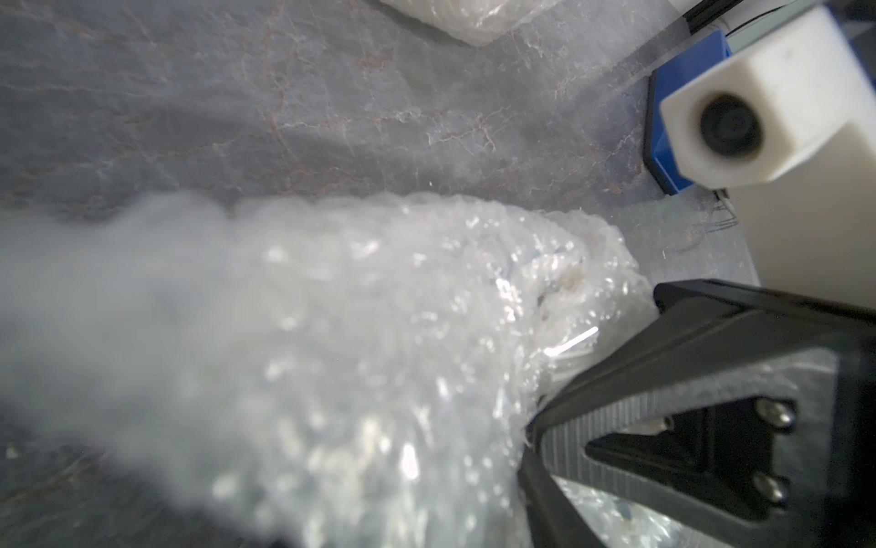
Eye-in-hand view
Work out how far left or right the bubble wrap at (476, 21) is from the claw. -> right: 0.6 inches
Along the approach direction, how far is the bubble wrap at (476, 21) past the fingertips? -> around 3.5 inches
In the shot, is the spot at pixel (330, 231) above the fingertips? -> yes
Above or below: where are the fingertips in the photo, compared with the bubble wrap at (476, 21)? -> below
